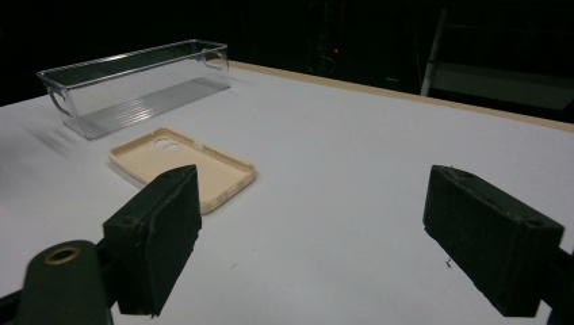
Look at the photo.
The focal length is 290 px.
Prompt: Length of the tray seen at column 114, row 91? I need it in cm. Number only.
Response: 25.7

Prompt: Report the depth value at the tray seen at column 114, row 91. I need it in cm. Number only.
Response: 37.6

